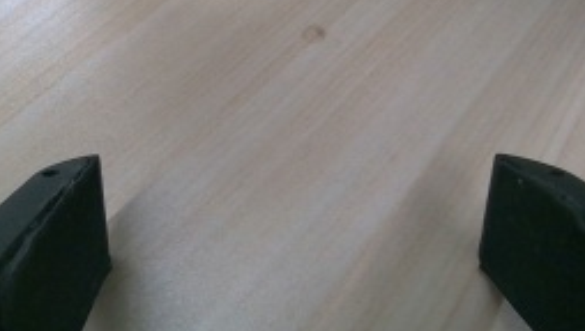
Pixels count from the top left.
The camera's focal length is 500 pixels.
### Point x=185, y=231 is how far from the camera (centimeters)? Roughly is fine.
about 11 cm

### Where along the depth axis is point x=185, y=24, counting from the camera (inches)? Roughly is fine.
about 6 in

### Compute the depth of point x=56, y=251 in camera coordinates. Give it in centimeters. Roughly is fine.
about 7 cm

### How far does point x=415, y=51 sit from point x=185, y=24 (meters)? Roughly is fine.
about 0.06 m

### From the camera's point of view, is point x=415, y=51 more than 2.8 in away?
yes

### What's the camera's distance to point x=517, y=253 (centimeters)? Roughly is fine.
about 9 cm

